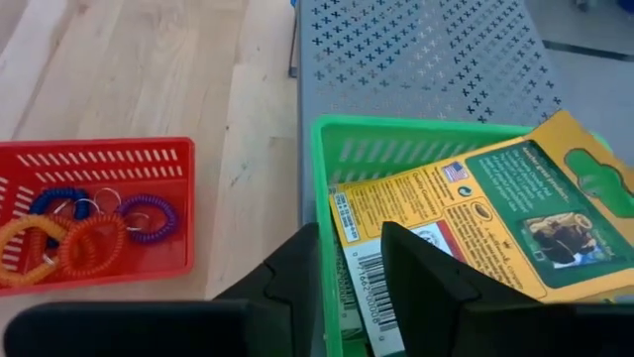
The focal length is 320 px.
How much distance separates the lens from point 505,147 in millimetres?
160

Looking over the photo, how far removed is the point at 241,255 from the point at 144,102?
196 millimetres

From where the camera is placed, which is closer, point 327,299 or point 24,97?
point 327,299

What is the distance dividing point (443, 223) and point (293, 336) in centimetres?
10.2

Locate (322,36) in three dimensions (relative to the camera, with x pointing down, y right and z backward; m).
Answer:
(-0.106, 0.003, -0.236)

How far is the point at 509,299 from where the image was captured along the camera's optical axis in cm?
5.8

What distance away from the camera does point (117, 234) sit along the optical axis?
0.263 metres

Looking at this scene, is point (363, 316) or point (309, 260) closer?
point (309, 260)

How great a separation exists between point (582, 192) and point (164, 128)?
0.342 meters

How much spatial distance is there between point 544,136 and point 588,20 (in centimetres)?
288.7

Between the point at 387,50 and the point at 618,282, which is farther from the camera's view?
the point at 387,50

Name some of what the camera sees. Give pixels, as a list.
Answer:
- green basket [327,159]

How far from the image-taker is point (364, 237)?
143 millimetres

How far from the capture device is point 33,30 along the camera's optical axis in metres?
0.353

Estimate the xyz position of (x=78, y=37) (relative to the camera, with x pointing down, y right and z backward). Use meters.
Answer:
(-0.162, -0.272, -0.360)

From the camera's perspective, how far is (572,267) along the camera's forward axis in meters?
0.126

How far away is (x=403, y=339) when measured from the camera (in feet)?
0.281

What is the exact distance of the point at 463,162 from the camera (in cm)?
15.9
